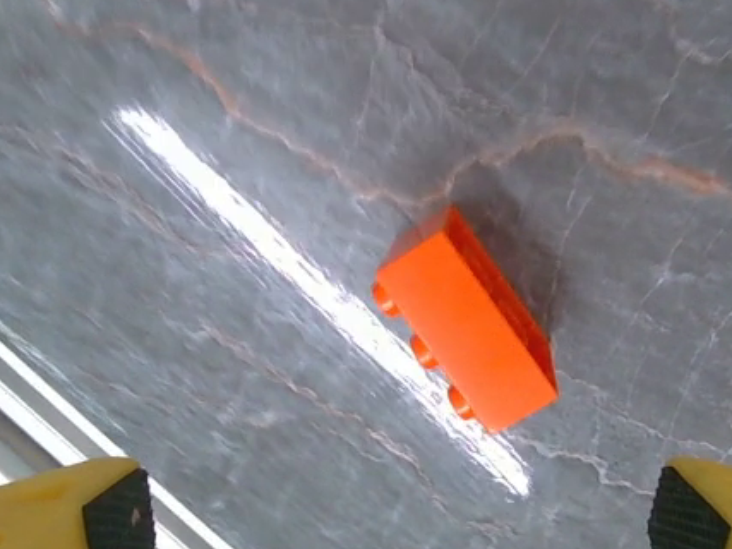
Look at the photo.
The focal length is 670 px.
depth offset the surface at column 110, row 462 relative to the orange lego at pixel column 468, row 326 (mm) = -64
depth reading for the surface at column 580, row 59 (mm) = 159
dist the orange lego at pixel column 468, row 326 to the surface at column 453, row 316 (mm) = 4
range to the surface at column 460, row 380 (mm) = 156
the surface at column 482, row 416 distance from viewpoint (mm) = 158
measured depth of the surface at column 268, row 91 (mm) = 176
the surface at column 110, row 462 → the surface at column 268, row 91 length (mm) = 114
